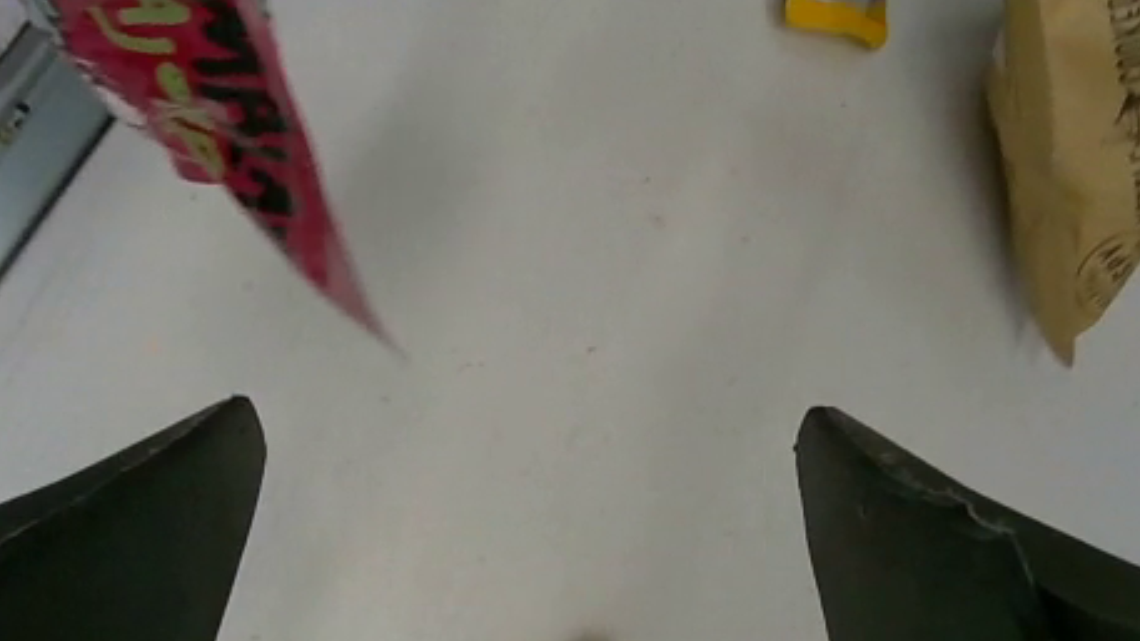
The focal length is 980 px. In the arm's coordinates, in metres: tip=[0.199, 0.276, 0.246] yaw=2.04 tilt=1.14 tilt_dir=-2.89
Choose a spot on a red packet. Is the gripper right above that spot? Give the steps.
Red packet: pixel (158, 18)
Going straight down, the gripper lands at: (281, 480)
Gap right in the picture ~ -0.056 m
Gap up in the picture ~ 0.061 m
Picture right, in the arm's axes = (cos(yaw), sin(yaw)) = (cos(2.04), sin(2.04)) = (-0.452, 0.892)
Picture up, in the arm's axes = (-sin(yaw), cos(yaw)) = (-0.892, -0.452)
Move = gap right * picture right + gap up * picture up = -0.056 * (-0.452, 0.892) + 0.061 * (-0.892, -0.452) = (-0.029, -0.078) m
Target = tip + move = (0.199, 0.276) + (-0.029, -0.078) = (0.170, 0.198) m
Length of the move = sqrt((-0.029)**2 + (-0.078)**2) = 0.083 m
Lined up (within 0.02 m)? 0.083 >= 0.02, so no
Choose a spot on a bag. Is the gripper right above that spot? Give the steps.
Bag: pixel (1111, 108)
Going straight down, the gripper lands at: (281, 480)
Gap right in the picture ~ 0.326 m
Gap up in the picture ~ 0.165 m
Picture right, in the arm's axes = (cos(yaw), sin(yaw)) = (cos(2.04), sin(2.04)) = (-0.452, 0.892)
Picture up, in the arm's axes = (-sin(yaw), cos(yaw)) = (-0.892, -0.452)
Move = gap right * picture right + gap up * picture up = 0.326 * (-0.452, 0.892) + 0.165 * (-0.892, -0.452) = (-0.295, 0.216) m
Target = tip + move = (0.199, 0.276) + (-0.295, 0.216) = (-0.096, 0.492) m
Length of the move = sqrt((-0.295)**2 + 0.216**2) = 0.366 m
Lined up (within 0.02 m)? 0.366 >= 0.02, so no
